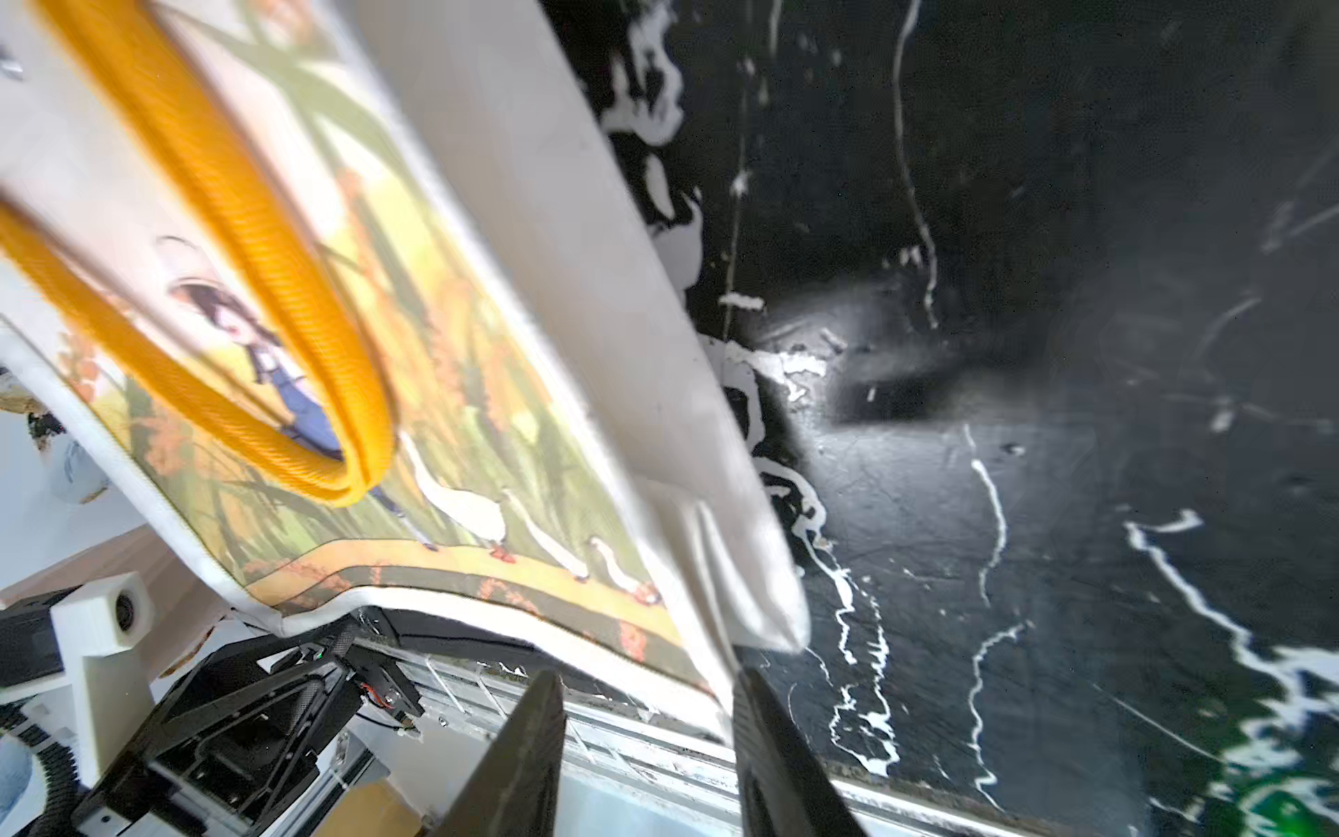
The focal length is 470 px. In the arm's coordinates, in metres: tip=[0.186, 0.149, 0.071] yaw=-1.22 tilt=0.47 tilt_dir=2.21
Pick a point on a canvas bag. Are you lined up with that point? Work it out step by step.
Canvas bag: at (397, 536)
Where the gripper would land: (744, 490)
Offset right in the image: about -0.137 m
Offset up in the image: about -0.054 m
Image right, in the arm's axes = (cos(yaw), sin(yaw)) = (cos(-1.22), sin(-1.22)) = (0.344, -0.939)
Image up, in the arm's axes = (-sin(yaw), cos(yaw)) = (0.939, 0.344)
Move = offset right * image right + offset up * image up = -0.137 * (0.344, -0.939) + (-0.054) * (0.939, 0.344) = (-0.098, 0.110) m
New position = tip + move = (0.186, 0.149) + (-0.098, 0.110) = (0.088, 0.259) m
Distance to move = sqrt((-0.098)^2 + 0.110^2) = 0.147 m
Lined up (within 0.02 m)? 0.147 >= 0.02, so no
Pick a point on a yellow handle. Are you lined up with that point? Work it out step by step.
Yellow handle: at (318, 478)
Where the gripper would land: (744, 490)
Offset right in the image: about -0.145 m
Offset up in the image: about -0.016 m (measured parallel to the ground, though from here the point appears above the landing spot)
Image right, in the arm's axes = (cos(yaw), sin(yaw)) = (cos(-1.22), sin(-1.22)) = (0.344, -0.939)
Image up, in the arm's axes = (-sin(yaw), cos(yaw)) = (0.939, 0.344)
Move = offset right * image right + offset up * image up = -0.145 * (0.344, -0.939) + (-0.016) * (0.939, 0.344) = (-0.065, 0.131) m
New position = tip + move = (0.186, 0.149) + (-0.065, 0.131) = (0.121, 0.280) m
Distance to move = sqrt((-0.065)^2 + 0.131^2) = 0.146 m
Lined up (within 0.02 m)? 0.146 >= 0.02, so no
